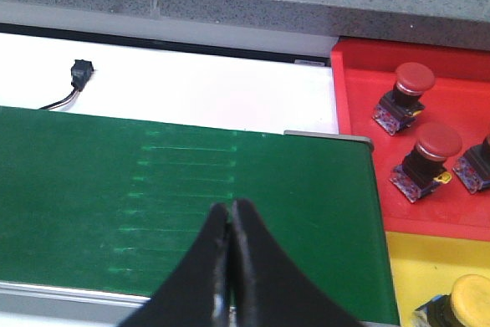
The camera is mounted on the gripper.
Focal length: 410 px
Question: Tell me which way, left or right, the TCP should go for the yellow button.
A: right
B: left
Answer: A

Question: Determine, in the wrist camera frame, whether the TCP must shift up or down to point straight at the yellow plastic tray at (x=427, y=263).
A: up
B: down
Answer: B

Question: left/right distance from the fingertips to the green conveyor belt
A: right 11.7 cm
B: left 11.7 cm
Answer: B

Question: Looking at this photo, what's the depth of the yellow button?
A: 27.2 cm
B: 38.2 cm
Answer: A

